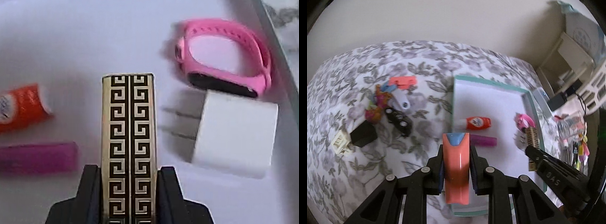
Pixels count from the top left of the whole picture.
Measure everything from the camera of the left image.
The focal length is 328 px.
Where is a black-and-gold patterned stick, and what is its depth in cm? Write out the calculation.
Location: (128, 166)
Edges: (101, 177), (156, 177)
Apparent size = 156 - 101 = 55 px
True size ≈ 1.9 cm
Depth = focal length × true size / apparent size = 328 × 1.9 / 55 = 11.3 cm
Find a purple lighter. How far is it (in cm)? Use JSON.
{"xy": [24, 161], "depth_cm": 19.8}
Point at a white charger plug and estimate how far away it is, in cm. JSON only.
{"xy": [231, 134], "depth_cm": 16.4}
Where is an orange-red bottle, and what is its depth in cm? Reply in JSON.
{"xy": [13, 114], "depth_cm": 20.3}
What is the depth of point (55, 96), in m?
0.223
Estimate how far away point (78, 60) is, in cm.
23.1
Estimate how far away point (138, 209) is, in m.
0.108
